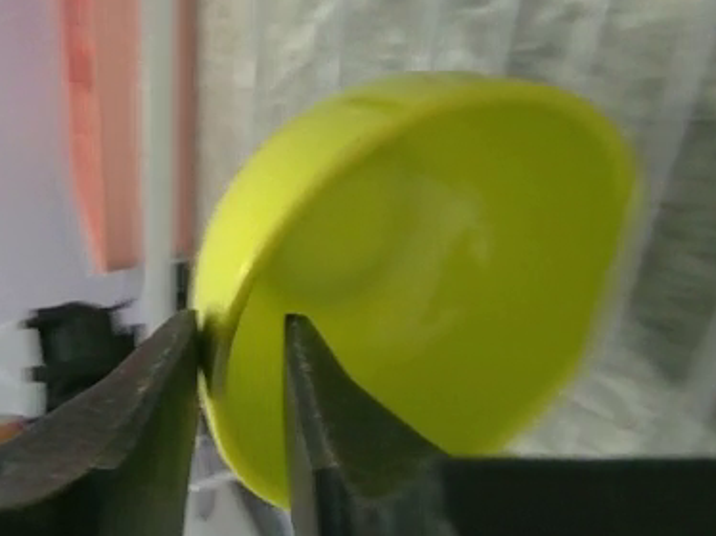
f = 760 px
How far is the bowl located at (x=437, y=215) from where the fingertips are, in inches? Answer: Around 3 in, I'd say.
